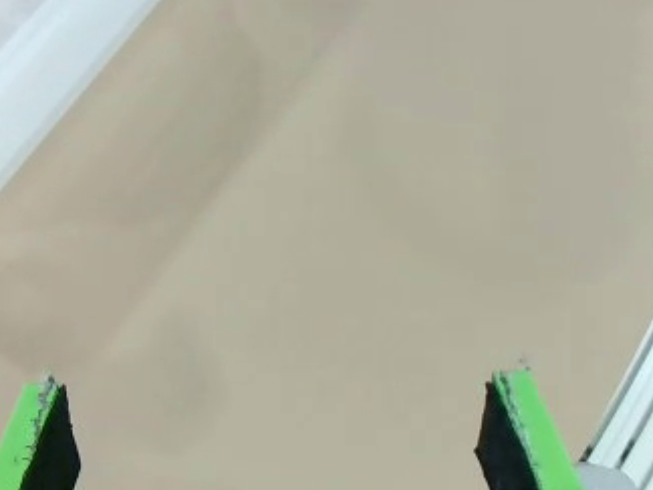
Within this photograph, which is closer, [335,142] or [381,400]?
[381,400]

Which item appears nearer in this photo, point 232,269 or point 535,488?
point 535,488

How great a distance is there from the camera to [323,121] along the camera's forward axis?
1.448 feet

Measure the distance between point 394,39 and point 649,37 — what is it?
19.3 cm

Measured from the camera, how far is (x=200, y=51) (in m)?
0.447

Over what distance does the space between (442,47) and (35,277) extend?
0.292 metres

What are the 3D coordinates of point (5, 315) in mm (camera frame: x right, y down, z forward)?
(-186, 41, 395)

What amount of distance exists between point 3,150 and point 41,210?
1.96 inches

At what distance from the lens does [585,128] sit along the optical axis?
0.457 metres

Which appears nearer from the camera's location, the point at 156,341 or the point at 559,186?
the point at 156,341

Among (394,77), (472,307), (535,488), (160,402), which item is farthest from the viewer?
(394,77)

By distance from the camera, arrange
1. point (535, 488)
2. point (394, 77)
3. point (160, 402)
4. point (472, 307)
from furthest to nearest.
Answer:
point (394, 77) → point (472, 307) → point (160, 402) → point (535, 488)

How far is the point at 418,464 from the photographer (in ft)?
1.290

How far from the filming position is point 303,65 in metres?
0.450

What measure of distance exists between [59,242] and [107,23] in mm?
131

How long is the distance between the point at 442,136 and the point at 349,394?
167 millimetres

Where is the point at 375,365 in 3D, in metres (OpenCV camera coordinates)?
(0.028, 0.068, 0.406)

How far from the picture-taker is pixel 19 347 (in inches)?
15.38

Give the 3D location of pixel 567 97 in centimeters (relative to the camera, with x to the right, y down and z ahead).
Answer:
(16.0, -9.8, 46.2)

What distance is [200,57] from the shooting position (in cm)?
44.6

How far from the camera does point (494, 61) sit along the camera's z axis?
46.3 cm

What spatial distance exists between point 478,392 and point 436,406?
0.086ft

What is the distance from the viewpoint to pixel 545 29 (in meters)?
0.474
